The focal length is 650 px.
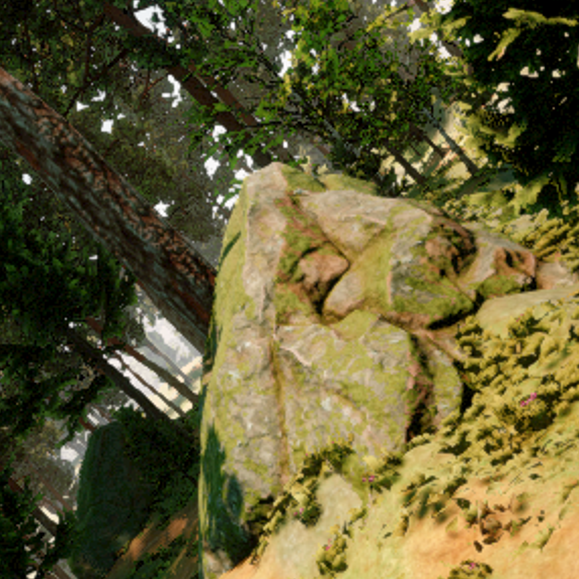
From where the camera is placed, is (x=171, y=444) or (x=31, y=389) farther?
(x=31, y=389)

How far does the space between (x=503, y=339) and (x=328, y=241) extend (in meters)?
3.99

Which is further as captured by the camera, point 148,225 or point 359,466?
point 148,225

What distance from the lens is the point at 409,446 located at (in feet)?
25.9

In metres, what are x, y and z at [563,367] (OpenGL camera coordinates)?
(3.07, -0.96, -7.81)

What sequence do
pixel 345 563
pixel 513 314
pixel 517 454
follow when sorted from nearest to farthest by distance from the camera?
pixel 517 454
pixel 345 563
pixel 513 314

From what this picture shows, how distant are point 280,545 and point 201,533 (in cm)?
340

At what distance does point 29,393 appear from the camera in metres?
19.8

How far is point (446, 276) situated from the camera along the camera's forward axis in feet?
34.1

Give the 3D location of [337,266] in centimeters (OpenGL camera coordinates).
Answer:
(76, 30, -1162)

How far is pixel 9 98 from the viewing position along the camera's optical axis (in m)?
16.0

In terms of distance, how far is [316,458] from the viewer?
8862 millimetres

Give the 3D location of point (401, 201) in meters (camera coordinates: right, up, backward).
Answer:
(1.82, 1.36, -11.89)

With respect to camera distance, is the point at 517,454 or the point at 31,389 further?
the point at 31,389

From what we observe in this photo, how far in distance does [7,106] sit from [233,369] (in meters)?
9.45

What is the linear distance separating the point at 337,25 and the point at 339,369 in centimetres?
1557

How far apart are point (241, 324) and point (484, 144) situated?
22.2ft

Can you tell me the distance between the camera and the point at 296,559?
8.19 metres

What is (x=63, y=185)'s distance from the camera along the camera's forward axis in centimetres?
1633

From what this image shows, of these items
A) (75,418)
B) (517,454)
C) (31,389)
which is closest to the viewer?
(517,454)

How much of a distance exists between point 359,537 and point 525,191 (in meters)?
4.61

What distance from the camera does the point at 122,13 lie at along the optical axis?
87.1 ft

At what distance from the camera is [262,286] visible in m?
11.5
